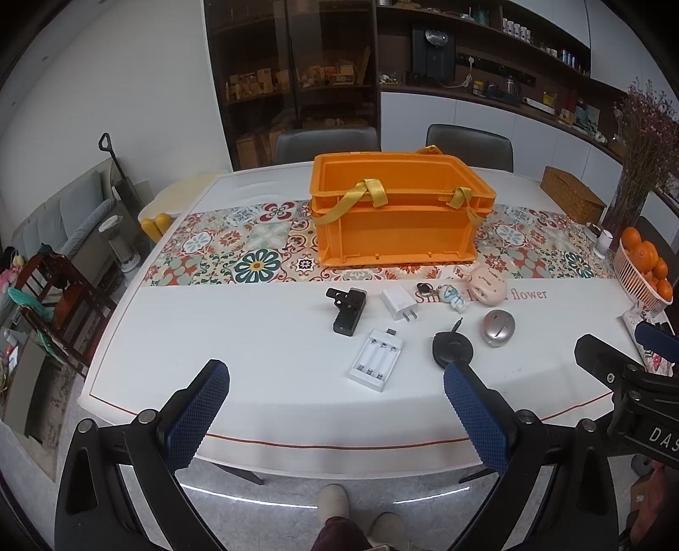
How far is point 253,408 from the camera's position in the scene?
0.288m

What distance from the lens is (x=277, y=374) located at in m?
0.320

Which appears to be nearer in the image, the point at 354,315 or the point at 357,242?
the point at 354,315

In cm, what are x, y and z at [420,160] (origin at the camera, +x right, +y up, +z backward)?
(17.0, 26.0, -46.5)

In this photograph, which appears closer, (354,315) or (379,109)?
(354,315)

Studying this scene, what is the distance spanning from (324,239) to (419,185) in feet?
0.807

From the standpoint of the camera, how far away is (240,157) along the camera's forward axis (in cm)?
134.8

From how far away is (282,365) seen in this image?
33.0 centimetres

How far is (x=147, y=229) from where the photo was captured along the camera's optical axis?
121.8 cm

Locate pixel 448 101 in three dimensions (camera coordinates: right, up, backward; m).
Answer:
(0.558, 0.930, -0.964)

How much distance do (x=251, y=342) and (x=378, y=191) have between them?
276 millimetres

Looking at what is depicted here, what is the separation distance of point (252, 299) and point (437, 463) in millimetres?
359

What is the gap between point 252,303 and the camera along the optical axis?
1.338 ft

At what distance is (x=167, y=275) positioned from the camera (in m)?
0.472

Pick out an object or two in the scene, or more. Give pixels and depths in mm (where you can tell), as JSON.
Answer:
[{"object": "empty orange crate", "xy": [399, 212], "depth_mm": 375}, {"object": "small figure keyring", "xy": [450, 293]}, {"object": "white battery charger", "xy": [376, 358], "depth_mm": 323}, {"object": "pink round case", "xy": [488, 286], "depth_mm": 355}, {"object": "white plug", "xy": [398, 302], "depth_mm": 364}, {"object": "black clip mount", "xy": [347, 310], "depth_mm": 355}]

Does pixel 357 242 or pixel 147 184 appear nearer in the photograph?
pixel 357 242

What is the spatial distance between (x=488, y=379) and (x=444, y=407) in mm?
77

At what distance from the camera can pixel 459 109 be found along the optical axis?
983mm
